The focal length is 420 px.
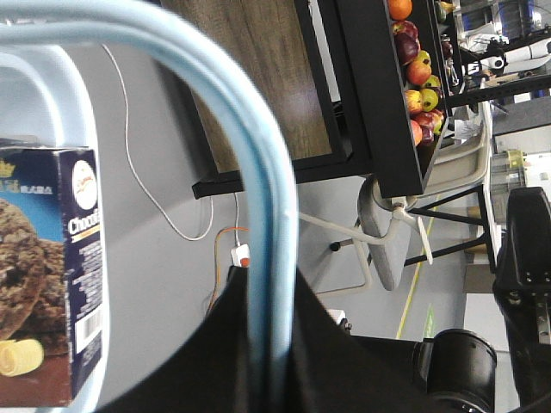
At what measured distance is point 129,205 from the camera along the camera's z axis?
1270 mm

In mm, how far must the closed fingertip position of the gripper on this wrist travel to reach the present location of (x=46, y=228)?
138

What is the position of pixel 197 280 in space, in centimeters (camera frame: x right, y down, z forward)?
(-24.2, 33.0, 150.1)

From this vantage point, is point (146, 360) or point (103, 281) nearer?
point (103, 281)

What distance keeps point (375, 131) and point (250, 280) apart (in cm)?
106.3

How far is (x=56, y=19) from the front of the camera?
0.278 ft

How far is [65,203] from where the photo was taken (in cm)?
20.7

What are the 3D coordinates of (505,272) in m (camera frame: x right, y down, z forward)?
(0.182, 0.064, 0.325)

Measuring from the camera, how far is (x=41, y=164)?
0.669ft

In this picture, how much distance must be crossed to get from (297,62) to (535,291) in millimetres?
991

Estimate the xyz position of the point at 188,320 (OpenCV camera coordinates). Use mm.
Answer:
(-261, 451, 1443)

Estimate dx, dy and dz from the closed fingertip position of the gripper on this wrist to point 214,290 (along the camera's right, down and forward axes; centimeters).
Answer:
(-19.1, 35.2, 145.8)

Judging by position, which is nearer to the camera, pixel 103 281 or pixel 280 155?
pixel 280 155

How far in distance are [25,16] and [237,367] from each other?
0.08 metres

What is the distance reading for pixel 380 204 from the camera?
5.805 ft

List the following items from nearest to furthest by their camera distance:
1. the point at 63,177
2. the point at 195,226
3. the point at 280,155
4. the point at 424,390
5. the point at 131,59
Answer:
the point at 280,155 → the point at 63,177 → the point at 424,390 → the point at 131,59 → the point at 195,226

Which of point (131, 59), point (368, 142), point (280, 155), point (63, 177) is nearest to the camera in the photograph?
point (280, 155)

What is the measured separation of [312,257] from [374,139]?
1301mm

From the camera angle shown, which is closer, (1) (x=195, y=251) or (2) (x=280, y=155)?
(2) (x=280, y=155)

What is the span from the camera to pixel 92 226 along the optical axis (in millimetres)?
223

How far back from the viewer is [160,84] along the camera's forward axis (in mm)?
1421

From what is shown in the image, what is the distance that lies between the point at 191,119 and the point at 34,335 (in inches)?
53.72

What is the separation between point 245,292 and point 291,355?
0.068 feet

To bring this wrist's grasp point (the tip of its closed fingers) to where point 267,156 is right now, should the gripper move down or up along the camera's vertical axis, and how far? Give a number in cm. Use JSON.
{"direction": "up", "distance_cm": 3.6}

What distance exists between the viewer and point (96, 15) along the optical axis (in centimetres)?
7.9

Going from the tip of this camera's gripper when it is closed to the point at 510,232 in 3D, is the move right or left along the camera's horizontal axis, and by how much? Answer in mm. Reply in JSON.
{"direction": "right", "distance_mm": 174}

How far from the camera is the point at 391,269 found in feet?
6.25
